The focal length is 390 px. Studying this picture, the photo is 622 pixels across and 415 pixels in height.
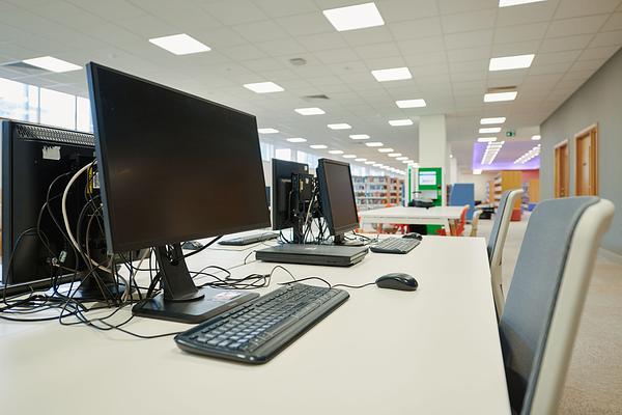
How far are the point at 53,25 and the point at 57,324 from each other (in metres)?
4.96

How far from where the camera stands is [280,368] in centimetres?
62

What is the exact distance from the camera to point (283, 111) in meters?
8.94

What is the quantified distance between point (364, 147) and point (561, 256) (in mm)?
14906

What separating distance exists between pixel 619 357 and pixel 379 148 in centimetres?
1375

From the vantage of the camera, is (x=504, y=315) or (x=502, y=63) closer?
(x=504, y=315)

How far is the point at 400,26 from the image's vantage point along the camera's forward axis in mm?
4480

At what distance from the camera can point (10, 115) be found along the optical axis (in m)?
6.52

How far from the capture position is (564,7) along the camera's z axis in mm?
4008

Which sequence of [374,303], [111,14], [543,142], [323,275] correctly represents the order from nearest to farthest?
[374,303] → [323,275] → [111,14] → [543,142]

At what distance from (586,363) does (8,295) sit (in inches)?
103

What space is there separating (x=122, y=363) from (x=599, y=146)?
7375mm

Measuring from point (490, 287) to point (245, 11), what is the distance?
13.1 ft

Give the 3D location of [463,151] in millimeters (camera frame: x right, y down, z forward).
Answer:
(6787, -2462, 17500)

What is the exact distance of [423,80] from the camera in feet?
21.5

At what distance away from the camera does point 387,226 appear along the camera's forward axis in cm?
769

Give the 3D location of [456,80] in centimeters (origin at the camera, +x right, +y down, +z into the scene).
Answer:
(243, -212, 658)

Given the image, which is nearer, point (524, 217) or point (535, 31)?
point (535, 31)

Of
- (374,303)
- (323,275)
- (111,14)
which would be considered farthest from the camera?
(111,14)

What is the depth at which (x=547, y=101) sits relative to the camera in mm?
8070

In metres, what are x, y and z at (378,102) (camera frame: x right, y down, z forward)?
(1.38, -2.14, 8.03)

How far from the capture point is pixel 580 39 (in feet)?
15.9

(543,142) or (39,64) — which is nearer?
(39,64)
